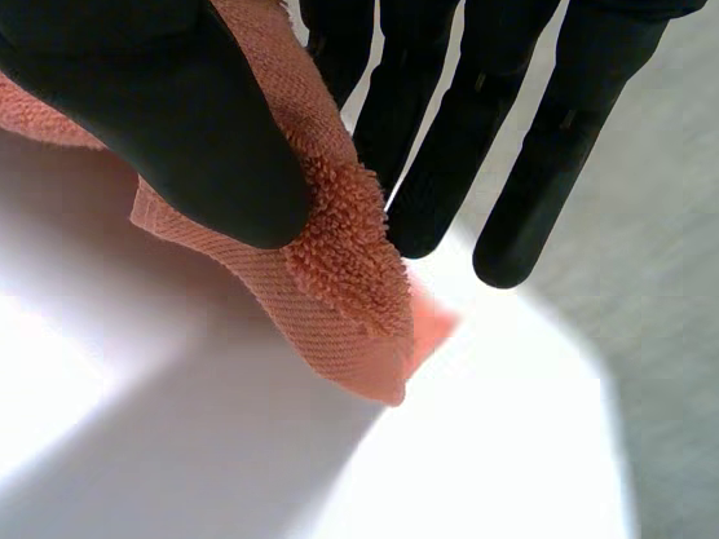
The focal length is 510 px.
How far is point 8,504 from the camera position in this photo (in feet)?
0.567

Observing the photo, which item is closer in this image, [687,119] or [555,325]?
[687,119]

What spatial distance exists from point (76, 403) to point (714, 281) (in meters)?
0.596

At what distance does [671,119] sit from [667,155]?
3.5 centimetres

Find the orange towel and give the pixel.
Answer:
(339, 275)

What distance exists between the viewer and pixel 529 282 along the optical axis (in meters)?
0.609

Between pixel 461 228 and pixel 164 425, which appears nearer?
pixel 164 425

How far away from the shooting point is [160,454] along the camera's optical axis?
0.711 feet

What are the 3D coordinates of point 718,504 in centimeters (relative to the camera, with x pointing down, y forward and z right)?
(28.4, 61.8, 43.2)

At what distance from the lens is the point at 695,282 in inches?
21.57

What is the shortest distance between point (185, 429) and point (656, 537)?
68.7 cm

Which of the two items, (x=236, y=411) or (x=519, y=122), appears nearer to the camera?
(x=236, y=411)

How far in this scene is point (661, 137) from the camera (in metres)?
0.515

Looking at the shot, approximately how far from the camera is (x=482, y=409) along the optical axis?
0.396m

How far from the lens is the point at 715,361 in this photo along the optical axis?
56.7 cm

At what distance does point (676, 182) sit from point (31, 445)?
1.904 ft

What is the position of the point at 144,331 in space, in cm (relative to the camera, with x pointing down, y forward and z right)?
(3.1, 24.8, -10.6)

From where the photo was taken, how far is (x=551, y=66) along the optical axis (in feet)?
1.725
